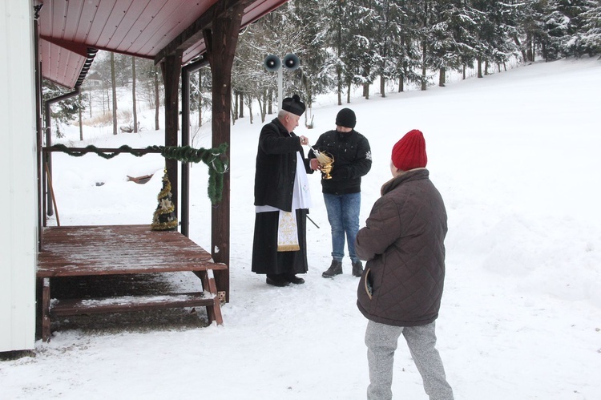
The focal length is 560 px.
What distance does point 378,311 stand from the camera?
259cm

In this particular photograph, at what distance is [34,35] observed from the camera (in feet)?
17.2

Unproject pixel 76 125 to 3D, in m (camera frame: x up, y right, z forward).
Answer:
(5.58, -16.78, 42.31)

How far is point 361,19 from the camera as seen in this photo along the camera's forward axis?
3086 cm

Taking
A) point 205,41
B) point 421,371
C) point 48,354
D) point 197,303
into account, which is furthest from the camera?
point 205,41

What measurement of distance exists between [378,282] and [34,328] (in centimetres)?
234

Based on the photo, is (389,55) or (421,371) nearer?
(421,371)

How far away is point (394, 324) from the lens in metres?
2.57

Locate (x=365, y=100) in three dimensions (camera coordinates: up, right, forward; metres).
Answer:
(5.66, 3.72, 32.19)

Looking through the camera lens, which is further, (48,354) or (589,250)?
(589,250)

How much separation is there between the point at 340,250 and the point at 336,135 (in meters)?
1.23

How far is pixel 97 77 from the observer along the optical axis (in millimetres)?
54156

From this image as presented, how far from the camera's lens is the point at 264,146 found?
207 inches

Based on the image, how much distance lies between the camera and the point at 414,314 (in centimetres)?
257

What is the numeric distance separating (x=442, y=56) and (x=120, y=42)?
26.7 meters

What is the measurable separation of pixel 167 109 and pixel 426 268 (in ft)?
19.4

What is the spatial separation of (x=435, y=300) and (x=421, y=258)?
22 cm

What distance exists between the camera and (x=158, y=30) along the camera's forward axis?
251 inches

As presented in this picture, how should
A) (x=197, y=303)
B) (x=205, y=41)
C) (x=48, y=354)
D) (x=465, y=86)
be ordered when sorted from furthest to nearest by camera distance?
(x=465, y=86)
(x=205, y=41)
(x=197, y=303)
(x=48, y=354)

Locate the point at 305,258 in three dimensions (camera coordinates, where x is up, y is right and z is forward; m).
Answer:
(-0.59, 0.05, 5.68)

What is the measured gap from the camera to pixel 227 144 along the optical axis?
5016 millimetres

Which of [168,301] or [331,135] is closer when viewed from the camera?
[168,301]

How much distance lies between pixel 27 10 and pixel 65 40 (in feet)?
14.4
